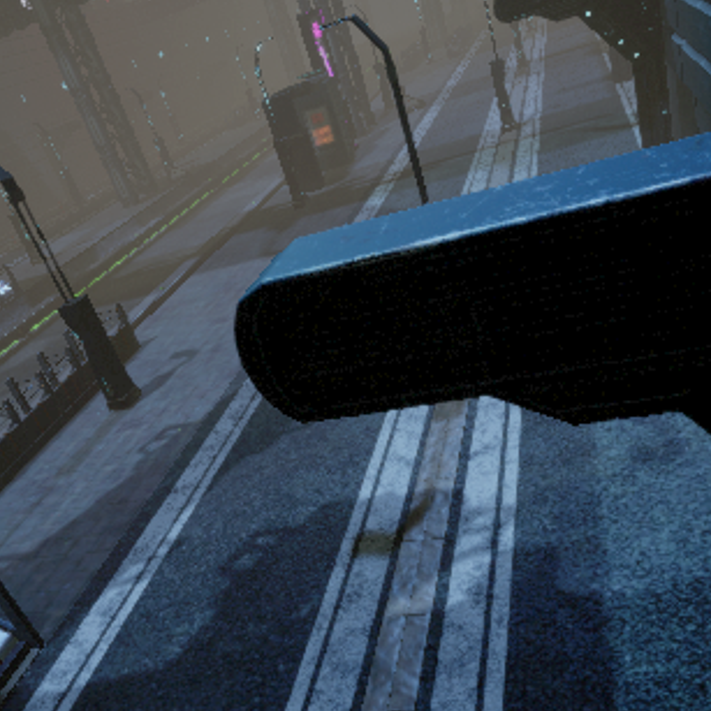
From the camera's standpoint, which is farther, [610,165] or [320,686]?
[320,686]

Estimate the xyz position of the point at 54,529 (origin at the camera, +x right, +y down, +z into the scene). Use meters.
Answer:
(-5.09, 2.97, 12.16)

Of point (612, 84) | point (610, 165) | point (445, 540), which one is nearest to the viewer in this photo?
point (610, 165)

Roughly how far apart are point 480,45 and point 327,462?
5557cm

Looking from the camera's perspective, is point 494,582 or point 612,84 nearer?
point 494,582

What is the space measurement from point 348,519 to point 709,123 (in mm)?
10746

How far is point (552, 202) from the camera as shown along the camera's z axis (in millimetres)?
2910

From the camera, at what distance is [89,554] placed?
1111cm

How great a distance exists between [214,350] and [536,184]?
14925mm

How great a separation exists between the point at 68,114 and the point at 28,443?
2035 inches

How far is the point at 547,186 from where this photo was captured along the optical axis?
3.12m

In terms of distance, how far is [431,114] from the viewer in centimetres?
3803

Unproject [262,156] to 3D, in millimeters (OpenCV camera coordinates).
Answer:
(-6409, -13359, 52352)

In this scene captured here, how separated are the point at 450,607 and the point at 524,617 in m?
0.84

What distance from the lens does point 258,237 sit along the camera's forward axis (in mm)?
26460

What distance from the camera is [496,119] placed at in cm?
3168

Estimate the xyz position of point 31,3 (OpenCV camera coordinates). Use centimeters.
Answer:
(-1645, -1756, 3912)

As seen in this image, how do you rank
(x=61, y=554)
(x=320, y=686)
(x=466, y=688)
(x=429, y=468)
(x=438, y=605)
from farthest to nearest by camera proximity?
(x=61, y=554)
(x=429, y=468)
(x=438, y=605)
(x=320, y=686)
(x=466, y=688)

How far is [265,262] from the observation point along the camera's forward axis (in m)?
23.1

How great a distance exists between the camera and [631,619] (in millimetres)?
7068

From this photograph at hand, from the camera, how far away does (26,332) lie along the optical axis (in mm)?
28432

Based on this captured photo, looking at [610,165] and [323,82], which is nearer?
[610,165]

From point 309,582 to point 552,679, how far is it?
3.33m
